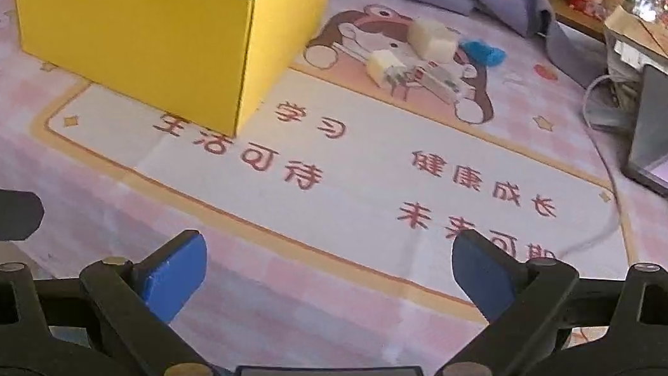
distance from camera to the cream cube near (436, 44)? Around 515 mm.
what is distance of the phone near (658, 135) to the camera Roughly 455 mm from the viewpoint.
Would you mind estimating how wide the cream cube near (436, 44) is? Maybe 58 mm.
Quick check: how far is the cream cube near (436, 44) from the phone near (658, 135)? Estimated: 290 mm.
